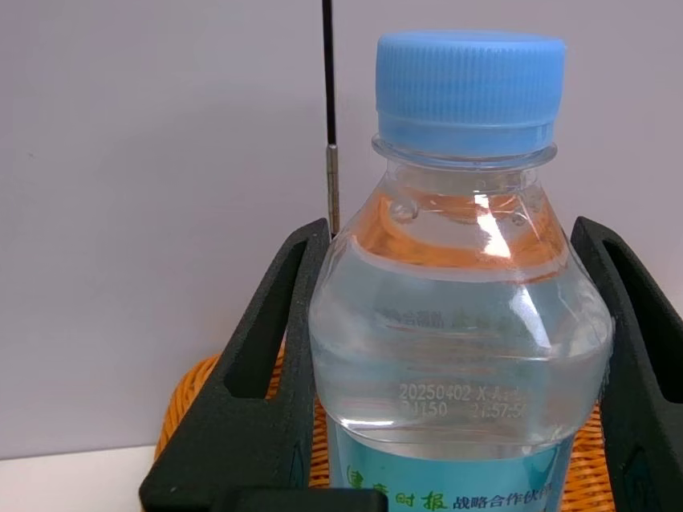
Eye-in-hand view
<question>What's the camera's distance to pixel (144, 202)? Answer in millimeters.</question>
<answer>253 mm</answer>
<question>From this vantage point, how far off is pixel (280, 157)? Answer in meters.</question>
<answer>0.241 m</answer>
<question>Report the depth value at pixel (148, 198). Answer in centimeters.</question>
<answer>25.2 cm</answer>
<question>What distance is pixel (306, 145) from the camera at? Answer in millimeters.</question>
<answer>237 mm</answer>
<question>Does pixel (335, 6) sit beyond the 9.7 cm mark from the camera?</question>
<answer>yes</answer>
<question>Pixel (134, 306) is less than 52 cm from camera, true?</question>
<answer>yes</answer>
